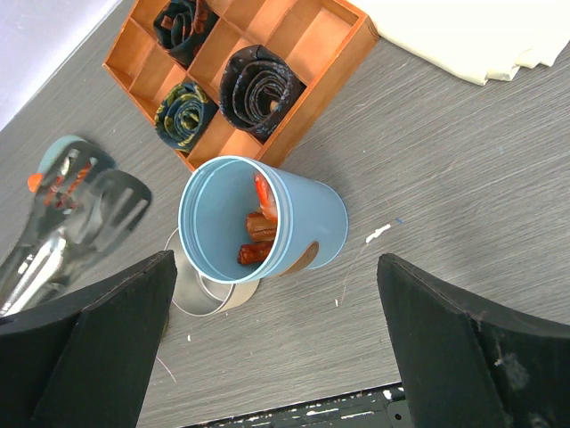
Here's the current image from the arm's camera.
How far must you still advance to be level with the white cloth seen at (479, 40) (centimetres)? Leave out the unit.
24.8
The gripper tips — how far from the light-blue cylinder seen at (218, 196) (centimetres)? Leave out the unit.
19.7
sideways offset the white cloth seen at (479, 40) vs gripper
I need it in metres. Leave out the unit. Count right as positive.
+0.186
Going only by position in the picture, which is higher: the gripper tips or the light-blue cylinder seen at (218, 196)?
the light-blue cylinder seen at (218, 196)
